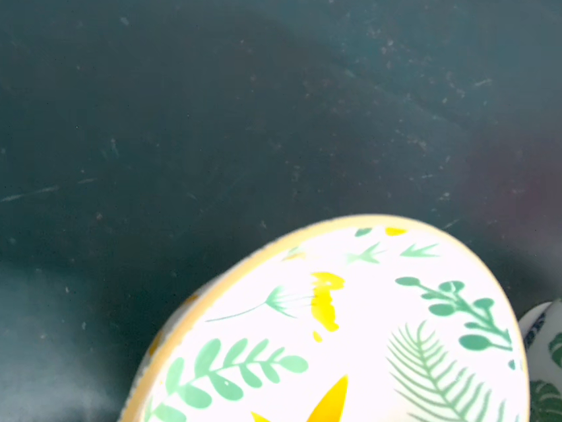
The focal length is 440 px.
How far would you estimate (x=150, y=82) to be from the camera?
0.129 metres

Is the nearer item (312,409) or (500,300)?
(500,300)

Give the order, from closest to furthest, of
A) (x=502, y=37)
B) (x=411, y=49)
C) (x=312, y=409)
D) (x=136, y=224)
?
(x=136, y=224) → (x=312, y=409) → (x=411, y=49) → (x=502, y=37)

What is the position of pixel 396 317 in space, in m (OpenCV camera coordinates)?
(0.031, 0.029, 0.145)

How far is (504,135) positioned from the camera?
0.699ft

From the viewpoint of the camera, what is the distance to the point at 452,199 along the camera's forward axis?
0.202 meters

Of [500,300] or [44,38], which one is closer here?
[44,38]

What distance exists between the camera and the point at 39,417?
0.389ft

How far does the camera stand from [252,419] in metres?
0.148

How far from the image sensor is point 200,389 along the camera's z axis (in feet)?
0.451

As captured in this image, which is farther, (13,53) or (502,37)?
(502,37)

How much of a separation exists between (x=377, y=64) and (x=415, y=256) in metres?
0.075

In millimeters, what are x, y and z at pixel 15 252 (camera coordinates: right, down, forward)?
(-74, 11, 110)

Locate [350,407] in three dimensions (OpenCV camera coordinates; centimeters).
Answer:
(2.1, 6.0, 15.6)

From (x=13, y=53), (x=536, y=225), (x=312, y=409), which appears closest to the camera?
(x=13, y=53)

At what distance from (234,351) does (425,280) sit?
56mm

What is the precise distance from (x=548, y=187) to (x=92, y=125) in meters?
0.194

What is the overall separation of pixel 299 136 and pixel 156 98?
0.169 feet

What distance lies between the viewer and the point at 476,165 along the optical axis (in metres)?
0.207

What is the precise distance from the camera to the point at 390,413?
15.3 cm

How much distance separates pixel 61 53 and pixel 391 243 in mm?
97

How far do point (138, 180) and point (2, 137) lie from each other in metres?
0.041

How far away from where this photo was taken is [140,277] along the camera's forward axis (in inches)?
5.23
